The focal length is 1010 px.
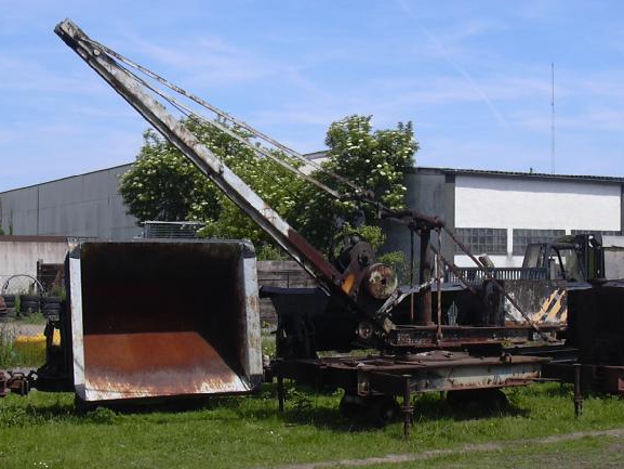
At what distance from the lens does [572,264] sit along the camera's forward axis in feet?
81.0

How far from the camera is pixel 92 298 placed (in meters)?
12.8

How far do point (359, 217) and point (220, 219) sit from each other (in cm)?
490

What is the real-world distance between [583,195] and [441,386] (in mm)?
25038

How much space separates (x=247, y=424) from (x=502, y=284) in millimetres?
4507

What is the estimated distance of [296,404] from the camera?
13.0m

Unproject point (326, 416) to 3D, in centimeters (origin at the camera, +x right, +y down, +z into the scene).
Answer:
(17, 219, 1216)

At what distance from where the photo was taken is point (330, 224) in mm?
34666

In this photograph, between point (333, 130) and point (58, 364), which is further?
point (333, 130)

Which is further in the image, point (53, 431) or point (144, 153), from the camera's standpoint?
point (144, 153)

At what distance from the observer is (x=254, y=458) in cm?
983

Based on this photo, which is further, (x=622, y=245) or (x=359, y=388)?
(x=622, y=245)

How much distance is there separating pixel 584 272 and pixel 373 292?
13.1 metres

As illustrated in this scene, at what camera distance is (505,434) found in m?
11.1

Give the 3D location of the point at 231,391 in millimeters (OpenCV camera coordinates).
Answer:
(-1004, 1967, 12670)

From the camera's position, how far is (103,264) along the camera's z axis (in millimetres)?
12674

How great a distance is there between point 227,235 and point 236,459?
885 inches

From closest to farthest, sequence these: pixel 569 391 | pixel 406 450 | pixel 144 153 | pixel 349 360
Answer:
pixel 406 450, pixel 349 360, pixel 569 391, pixel 144 153

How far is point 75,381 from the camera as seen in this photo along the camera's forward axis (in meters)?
11.6

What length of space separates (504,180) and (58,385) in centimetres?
2387

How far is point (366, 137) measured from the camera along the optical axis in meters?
34.4

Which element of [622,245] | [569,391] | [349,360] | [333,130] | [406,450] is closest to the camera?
[406,450]

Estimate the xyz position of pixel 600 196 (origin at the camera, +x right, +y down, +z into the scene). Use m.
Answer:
(10.12, -1.33, 35.31)
